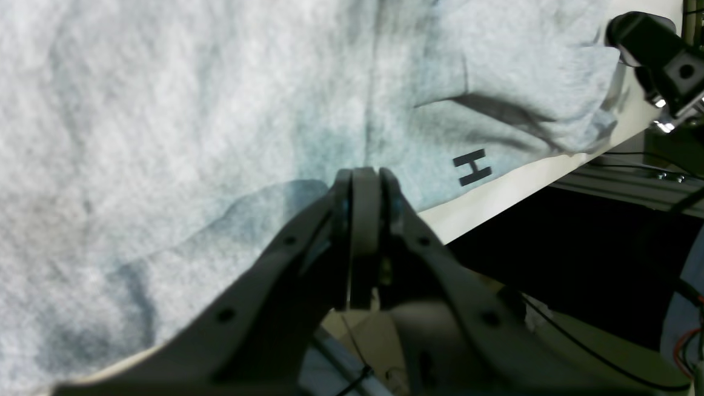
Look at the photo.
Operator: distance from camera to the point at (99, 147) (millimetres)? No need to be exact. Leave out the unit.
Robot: 109
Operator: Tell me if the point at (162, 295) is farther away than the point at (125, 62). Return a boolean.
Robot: true
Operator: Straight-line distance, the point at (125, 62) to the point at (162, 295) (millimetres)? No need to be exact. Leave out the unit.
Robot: 83
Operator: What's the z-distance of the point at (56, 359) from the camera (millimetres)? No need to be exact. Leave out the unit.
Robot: 119
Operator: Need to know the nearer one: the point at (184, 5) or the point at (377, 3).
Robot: point at (184, 5)
